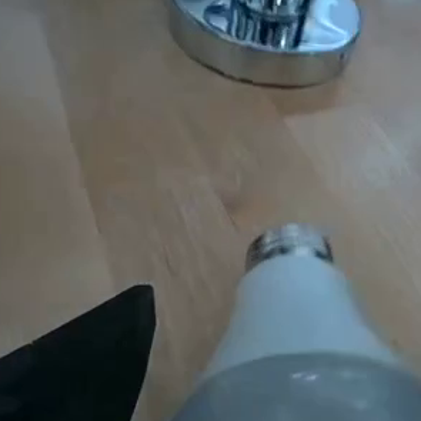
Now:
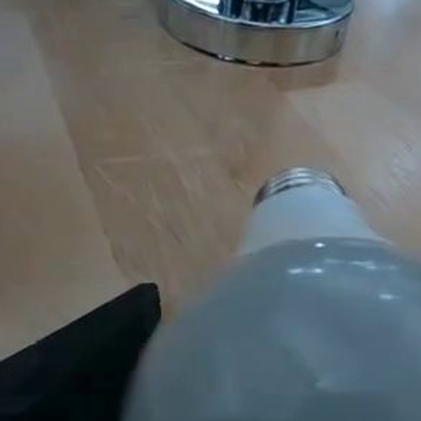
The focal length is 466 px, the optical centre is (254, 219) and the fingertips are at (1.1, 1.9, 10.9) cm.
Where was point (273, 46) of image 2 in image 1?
[278, 69]
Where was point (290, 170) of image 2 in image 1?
[284, 227]
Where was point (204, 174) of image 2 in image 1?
[202, 206]
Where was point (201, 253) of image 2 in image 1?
[194, 287]
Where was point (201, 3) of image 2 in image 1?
[210, 20]
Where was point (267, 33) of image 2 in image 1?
[273, 57]
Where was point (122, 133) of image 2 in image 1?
[126, 157]
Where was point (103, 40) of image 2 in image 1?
[114, 48]
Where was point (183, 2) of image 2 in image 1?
[192, 18]
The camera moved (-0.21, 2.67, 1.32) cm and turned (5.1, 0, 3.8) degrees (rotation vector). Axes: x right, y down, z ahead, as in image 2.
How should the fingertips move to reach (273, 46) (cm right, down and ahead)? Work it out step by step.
In image 1: (278, 69)
Lens distortion: small
Without the rotation = (278, 69) rotated by (-5.1, 0, -3.8) degrees = (269, 112)
Shift in y = 112 - 46 = 66 px
Pixels from centre = 112 - 219 = -107 px
Depth = (focal length * move down - pixels from centre * move ahead) / shift = (466 * 2.67 - (-107) * 1.32) / 66 = (1244.22 - (-141.24)) / 66 = 1385.46 / 66 = 21.0 cm
Right of the camera = (x - centre x) * depth / focal length = (273 - 254) * 21.0 / 466 = 0.9 cm
Down from the camera = (y - centre y) * depth / focal length = (46 - 219) * 21.0 / 466 = -7.8 cm
From the fingertips = (right, down, depth) - fingertips = (0.9, -7.8, 21.0) - (1.1, 1.9, 10.9) = (-0.2, -9.7, 10.1) cm
Between the fingers? no
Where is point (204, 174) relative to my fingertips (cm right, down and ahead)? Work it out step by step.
In image 1: (202, 206)
Lens distortion: small
Without the rotation = (202, 206) rotated by (-5.1, 0, -3.8) degrees = (203, 251)
Shift in y = 251 - 174 = 77 px
Pixels from centre = 251 - 219 = 32 px
Depth = (focal length * move down - pixels from centre * move ahead) / shift = (466 * 2.67 - 32 * 1.32) / 77 = (1244.22 - 42.24) / 77 = 1201.98 / 77 = 15.6 cm
Right of the camera = (x - centre x) * depth / focal length = (204 - 254) * 15.6 / 466 = -1.7 cm
Down from the camera = (y - centre y) * depth / focal length = (174 - 219) * 15.6 / 466 = -1.5 cm
From the fingertips = (right, down, depth) - fingertips = (-1.7, -1.5, 15.6) - (1.1, 1.9, 10.9) = (-2.8, -3.4, 4.7) cm
Between the fingers? no
